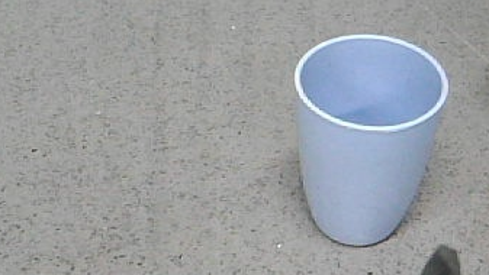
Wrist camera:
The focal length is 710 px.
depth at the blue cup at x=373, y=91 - 41.0 cm
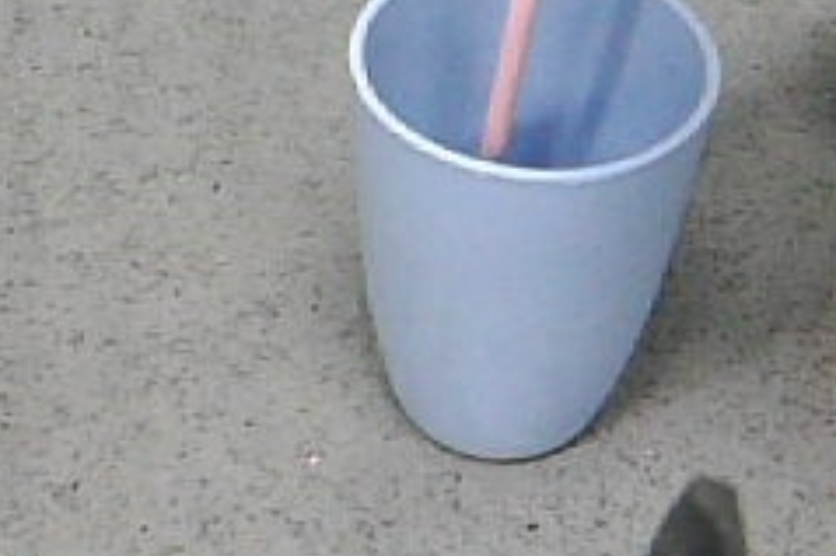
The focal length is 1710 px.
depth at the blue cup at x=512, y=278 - 35.7 cm
